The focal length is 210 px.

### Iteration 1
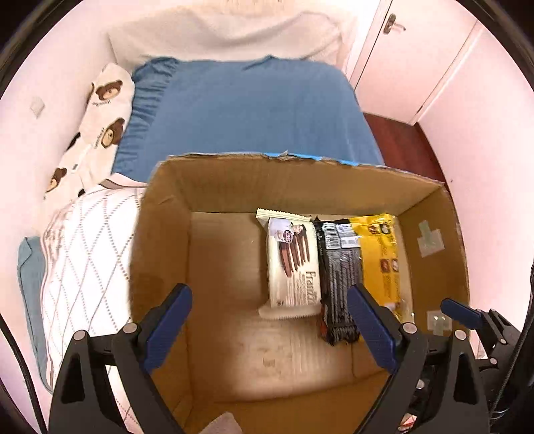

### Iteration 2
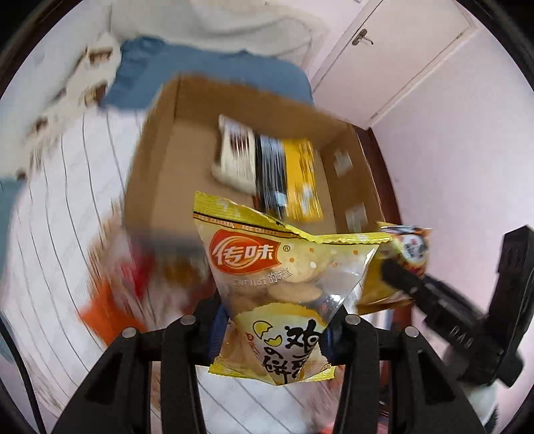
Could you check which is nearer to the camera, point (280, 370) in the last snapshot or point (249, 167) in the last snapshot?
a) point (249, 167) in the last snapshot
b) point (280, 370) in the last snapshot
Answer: b
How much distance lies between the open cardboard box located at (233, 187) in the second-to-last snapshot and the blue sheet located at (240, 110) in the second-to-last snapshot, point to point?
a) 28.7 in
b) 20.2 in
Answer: a

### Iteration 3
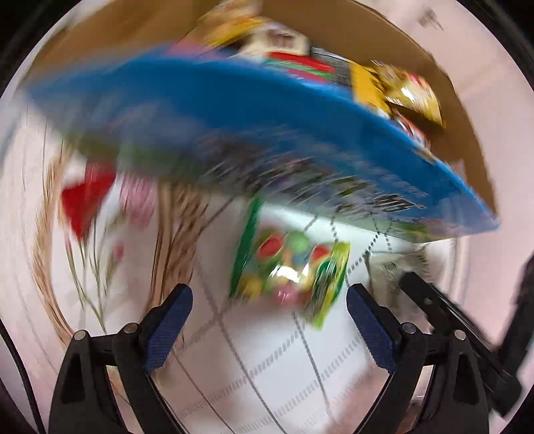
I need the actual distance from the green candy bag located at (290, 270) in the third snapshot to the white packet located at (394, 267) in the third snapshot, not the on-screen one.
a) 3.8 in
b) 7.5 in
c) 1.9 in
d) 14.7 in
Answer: a
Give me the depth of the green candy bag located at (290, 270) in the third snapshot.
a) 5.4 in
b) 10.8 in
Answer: a
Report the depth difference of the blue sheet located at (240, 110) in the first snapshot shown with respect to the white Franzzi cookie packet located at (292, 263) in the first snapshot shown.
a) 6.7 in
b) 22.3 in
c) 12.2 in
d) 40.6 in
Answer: b
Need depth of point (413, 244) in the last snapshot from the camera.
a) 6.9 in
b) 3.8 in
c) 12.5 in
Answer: a
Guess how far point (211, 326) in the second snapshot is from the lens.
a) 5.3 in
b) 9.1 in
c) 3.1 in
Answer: c
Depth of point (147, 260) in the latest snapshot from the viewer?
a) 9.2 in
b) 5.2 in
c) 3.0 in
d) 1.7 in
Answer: b
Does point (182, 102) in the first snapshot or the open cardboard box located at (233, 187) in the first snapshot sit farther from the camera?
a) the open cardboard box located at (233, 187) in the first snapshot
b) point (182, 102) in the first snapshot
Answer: b
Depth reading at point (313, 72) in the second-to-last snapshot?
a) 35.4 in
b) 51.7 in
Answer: b
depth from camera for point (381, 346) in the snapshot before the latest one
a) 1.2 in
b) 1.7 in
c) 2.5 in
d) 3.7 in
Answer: c
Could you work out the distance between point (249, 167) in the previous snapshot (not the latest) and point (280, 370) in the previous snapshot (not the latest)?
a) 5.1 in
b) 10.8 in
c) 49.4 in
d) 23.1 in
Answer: b
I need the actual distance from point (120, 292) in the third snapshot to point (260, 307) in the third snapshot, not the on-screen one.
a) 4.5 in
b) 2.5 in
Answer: a
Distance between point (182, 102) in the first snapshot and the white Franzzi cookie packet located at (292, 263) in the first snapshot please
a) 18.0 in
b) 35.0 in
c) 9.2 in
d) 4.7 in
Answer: b
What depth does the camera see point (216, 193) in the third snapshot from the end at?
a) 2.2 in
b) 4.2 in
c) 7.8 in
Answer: c
